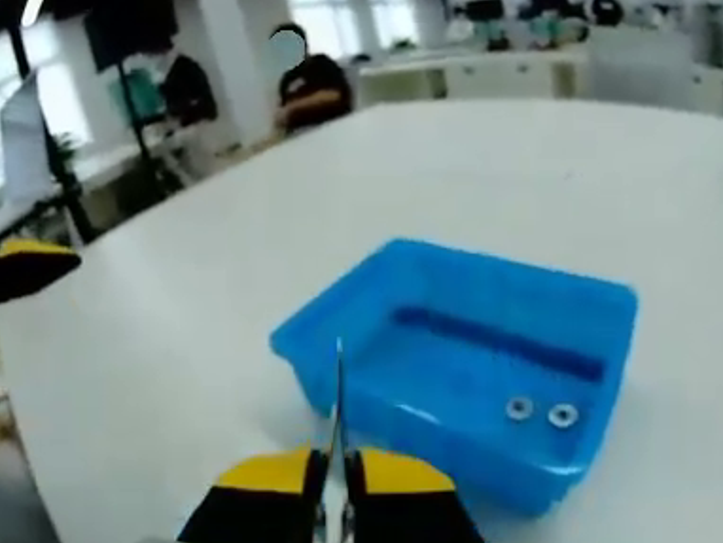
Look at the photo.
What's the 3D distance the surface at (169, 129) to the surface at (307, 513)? 230.0 cm
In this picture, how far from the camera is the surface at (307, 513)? 7.0 cm
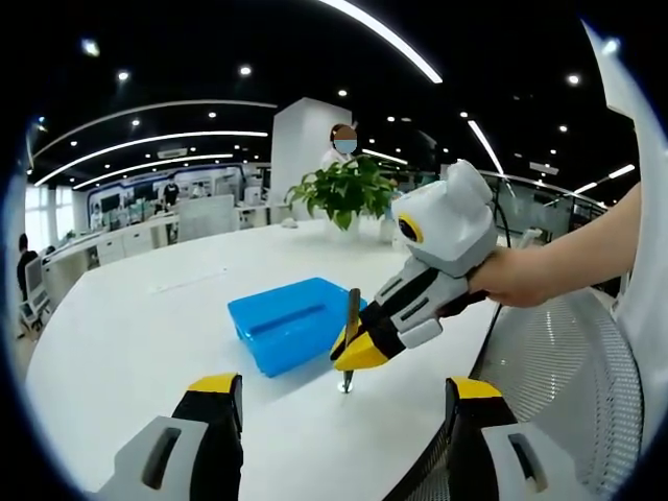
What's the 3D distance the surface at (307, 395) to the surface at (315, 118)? 344.2 cm
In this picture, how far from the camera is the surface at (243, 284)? 46.7 cm
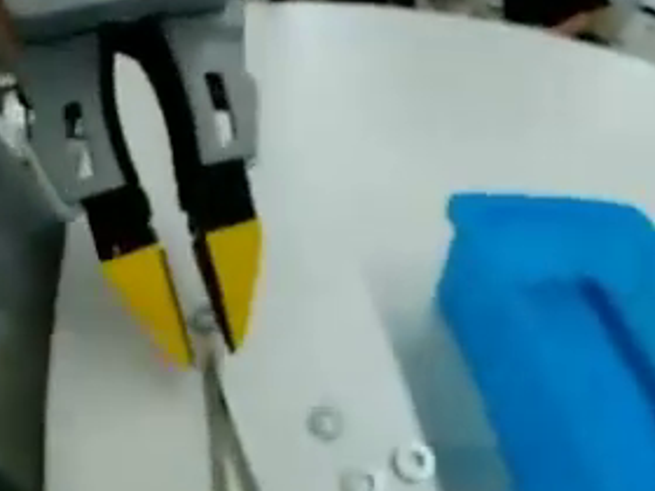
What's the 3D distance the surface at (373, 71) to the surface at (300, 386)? 36.6 cm
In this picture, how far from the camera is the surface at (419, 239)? 26.8 cm
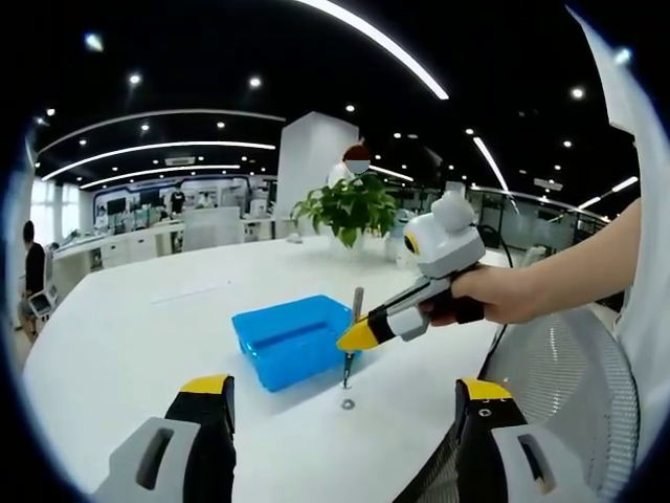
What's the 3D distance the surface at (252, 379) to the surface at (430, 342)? 28.6 cm
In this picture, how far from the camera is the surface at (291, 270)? 68.9 cm
